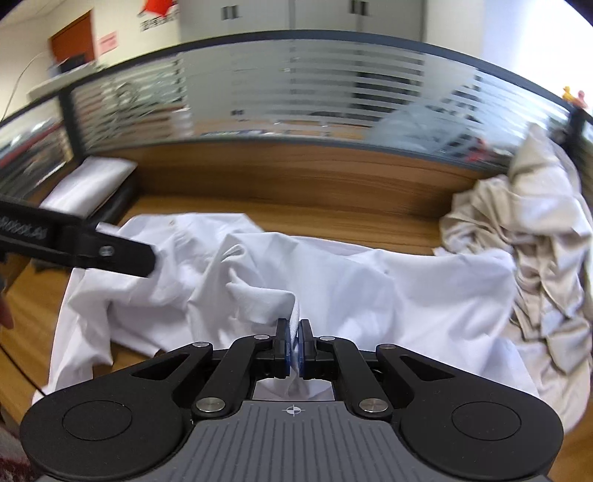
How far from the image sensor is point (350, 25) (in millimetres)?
1331

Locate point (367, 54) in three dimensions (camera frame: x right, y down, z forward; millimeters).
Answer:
(117, -338, 359)

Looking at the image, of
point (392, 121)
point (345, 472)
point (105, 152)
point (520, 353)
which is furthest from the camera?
point (105, 152)

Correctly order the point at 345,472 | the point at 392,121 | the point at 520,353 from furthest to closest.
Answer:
the point at 392,121, the point at 520,353, the point at 345,472

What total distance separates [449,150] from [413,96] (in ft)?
0.419

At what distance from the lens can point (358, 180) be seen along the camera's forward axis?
51.2cm

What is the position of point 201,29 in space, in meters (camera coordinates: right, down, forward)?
(-0.692, -1.652, 1.404)

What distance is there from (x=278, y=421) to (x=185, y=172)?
0.606 m

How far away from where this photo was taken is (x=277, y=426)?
2.00 inches

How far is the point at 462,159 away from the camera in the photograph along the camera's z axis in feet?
1.464

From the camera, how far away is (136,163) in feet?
1.833

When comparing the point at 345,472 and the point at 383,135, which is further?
the point at 383,135

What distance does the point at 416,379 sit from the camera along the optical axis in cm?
6.5

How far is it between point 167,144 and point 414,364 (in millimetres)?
612

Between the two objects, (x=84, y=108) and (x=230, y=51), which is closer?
(x=230, y=51)

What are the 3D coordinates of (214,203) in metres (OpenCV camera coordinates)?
(-0.178, -0.117, 0.574)

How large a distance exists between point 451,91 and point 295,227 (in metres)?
0.387

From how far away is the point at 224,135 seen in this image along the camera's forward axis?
504 millimetres

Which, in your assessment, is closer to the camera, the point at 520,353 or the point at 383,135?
the point at 520,353

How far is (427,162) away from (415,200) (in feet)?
0.276

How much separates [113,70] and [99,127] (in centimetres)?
15.9

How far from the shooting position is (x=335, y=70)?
39.1 centimetres

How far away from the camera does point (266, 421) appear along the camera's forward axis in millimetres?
52
